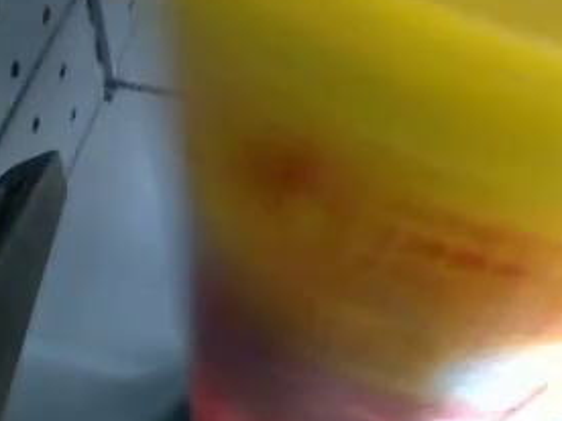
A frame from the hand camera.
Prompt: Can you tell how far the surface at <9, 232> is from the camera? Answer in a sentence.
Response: I'd estimate 9.8cm.

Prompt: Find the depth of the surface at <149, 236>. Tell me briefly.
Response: Looks like 24.7cm.

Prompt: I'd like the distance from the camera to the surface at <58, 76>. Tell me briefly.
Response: Somewhere near 24.2cm.

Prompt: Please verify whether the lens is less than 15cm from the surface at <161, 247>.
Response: No.

